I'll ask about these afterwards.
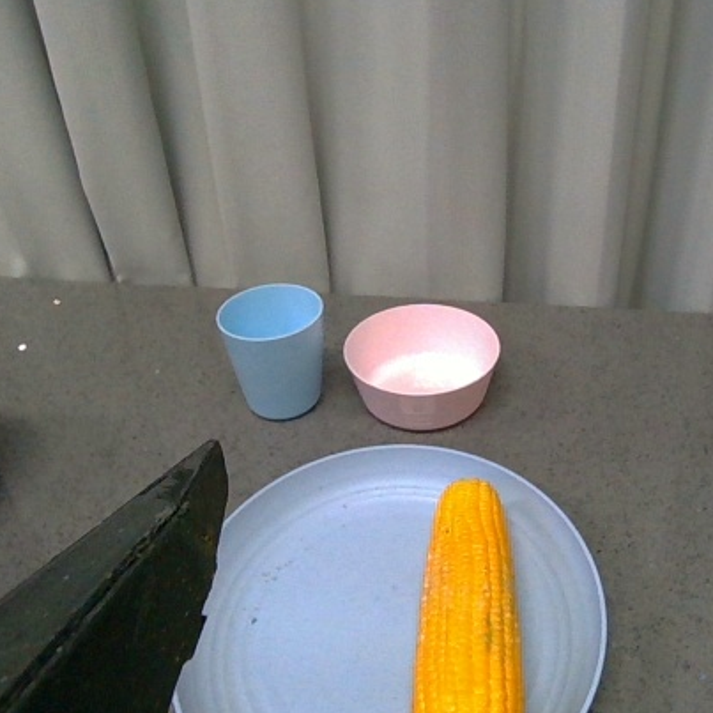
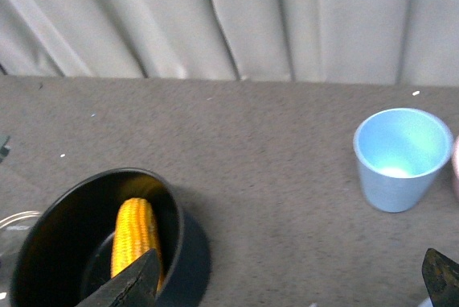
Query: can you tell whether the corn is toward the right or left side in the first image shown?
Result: right
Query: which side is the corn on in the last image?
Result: left
